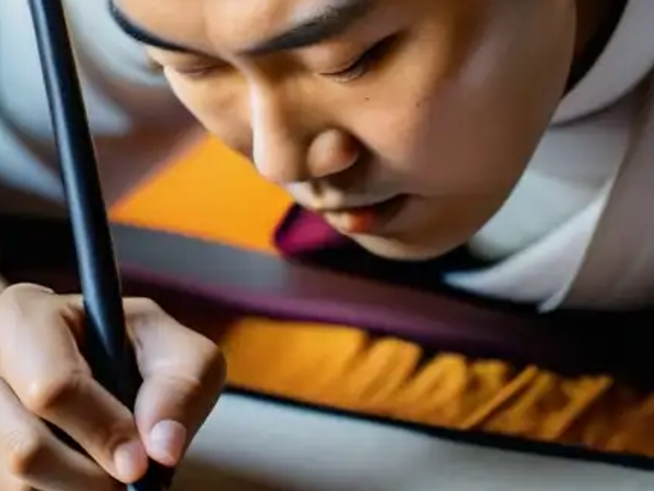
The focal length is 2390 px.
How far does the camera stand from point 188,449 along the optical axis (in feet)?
4.71

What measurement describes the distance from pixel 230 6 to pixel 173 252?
1.85ft

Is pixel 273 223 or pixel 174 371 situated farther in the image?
pixel 273 223

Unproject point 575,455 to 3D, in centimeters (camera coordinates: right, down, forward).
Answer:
(15, 13, 146)

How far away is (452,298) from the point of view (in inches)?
66.1

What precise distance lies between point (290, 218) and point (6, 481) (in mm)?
545

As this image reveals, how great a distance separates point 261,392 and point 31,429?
29cm

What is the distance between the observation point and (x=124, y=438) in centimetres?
125

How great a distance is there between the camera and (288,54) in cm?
122

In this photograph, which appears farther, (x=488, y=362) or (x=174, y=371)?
(x=488, y=362)

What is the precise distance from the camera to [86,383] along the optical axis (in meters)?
1.26

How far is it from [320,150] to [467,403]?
0.35 m

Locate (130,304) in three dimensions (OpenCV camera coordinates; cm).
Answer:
(-11, 3, 136)

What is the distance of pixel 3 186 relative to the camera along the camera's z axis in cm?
167

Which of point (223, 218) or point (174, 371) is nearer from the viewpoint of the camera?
point (174, 371)

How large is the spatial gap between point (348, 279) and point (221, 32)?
0.52 m

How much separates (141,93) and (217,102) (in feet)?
1.27

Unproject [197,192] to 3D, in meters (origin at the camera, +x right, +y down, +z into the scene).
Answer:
(-0.10, -0.04, 1.89)

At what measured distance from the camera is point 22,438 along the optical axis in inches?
49.7

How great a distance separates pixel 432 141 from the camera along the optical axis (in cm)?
126

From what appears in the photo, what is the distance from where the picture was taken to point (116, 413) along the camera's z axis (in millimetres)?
1261
